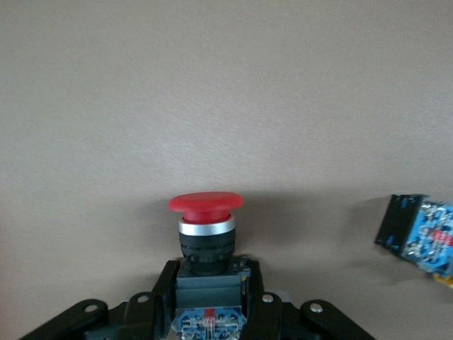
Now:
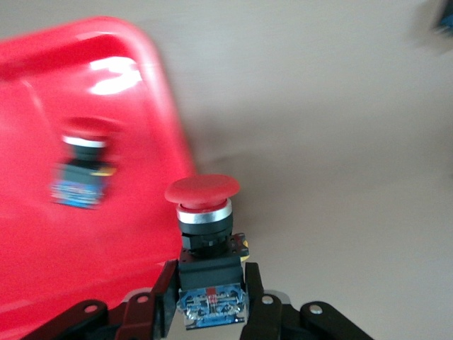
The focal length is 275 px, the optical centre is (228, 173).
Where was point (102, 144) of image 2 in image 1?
out of view
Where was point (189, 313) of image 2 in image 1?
moved
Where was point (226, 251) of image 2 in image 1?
moved
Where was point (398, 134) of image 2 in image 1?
out of view
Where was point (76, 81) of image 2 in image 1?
out of view
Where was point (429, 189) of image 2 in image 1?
out of view
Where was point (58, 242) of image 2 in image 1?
out of view
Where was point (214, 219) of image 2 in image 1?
moved
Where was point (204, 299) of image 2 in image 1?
moved
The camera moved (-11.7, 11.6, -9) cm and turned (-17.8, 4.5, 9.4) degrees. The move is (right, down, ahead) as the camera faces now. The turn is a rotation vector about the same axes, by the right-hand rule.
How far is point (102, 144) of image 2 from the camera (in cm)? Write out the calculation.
Match in image 1: out of view, so can't triangulate
Depth ≈ 24.7 cm
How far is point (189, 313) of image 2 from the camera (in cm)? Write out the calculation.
Match in image 1: it moved, so can't triangulate
Depth ≈ 14.4 cm
